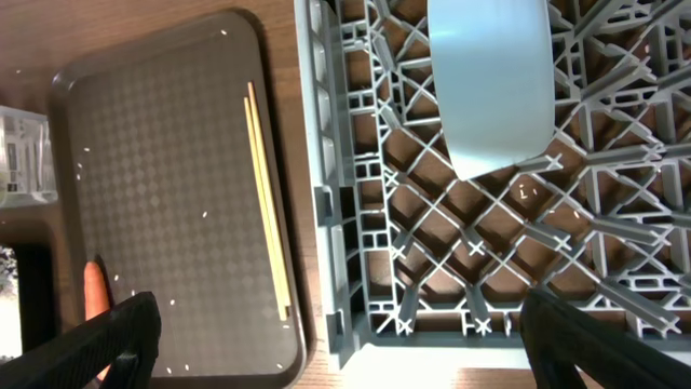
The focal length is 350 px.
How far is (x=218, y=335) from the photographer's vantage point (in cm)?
39.2

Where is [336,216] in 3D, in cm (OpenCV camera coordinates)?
(-0.5, 1.9, 28.0)

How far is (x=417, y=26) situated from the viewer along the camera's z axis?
31.1 centimetres

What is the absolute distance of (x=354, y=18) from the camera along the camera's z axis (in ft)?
1.119

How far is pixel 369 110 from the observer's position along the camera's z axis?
0.334m

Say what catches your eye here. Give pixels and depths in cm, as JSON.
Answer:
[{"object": "light-blue cup", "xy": [491, 80], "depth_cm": 15.0}]

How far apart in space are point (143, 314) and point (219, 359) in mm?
354

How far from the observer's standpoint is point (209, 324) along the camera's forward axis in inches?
15.52

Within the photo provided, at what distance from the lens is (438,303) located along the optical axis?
1.092 feet

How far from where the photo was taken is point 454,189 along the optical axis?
327mm

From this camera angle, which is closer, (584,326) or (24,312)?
(584,326)

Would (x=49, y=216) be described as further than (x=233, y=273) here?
Yes

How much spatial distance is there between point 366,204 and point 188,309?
242 millimetres

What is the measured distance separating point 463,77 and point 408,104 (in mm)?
169

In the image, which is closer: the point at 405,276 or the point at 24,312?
the point at 405,276

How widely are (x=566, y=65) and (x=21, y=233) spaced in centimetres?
66.8

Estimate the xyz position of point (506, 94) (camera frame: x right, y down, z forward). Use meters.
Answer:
(0.071, -0.042, 0.151)

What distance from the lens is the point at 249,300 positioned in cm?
38.1
